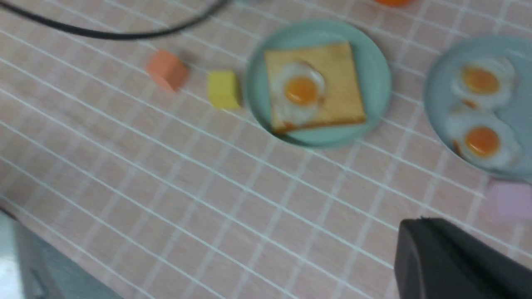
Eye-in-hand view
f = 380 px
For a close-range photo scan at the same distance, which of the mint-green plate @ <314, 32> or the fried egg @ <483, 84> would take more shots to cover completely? the mint-green plate
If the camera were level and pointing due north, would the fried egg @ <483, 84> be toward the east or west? east
